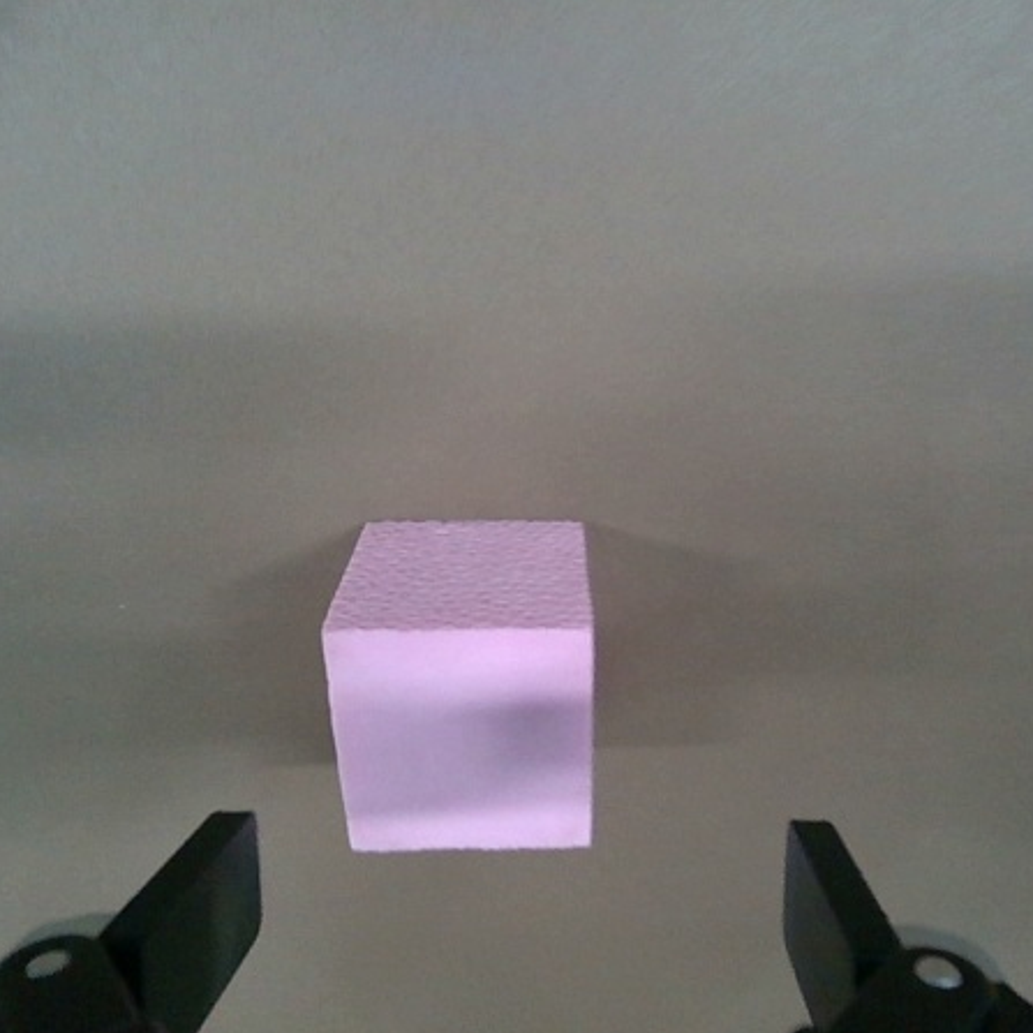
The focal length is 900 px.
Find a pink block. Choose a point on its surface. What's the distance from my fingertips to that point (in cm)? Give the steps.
Where the fingertips would meet: at (524, 864), depth: about 16.4 cm
Pink block: at (458, 632), depth: about 18.7 cm
Ahead = object depth - fingertip depth = 18.7 - 16.4 = 2.3 cm
Right of the fingertips: about -1.5 cm
Down from the fingertips: about -4.0 cm
Distance = sqrt(ahead^2 + right^2 + down^2) = sqrt(2.3^2 + (-1.5)^2 + (-4.0)^2) = 4.9 cm
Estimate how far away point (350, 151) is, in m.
0.204
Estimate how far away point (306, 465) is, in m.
0.233
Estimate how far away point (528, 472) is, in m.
0.237
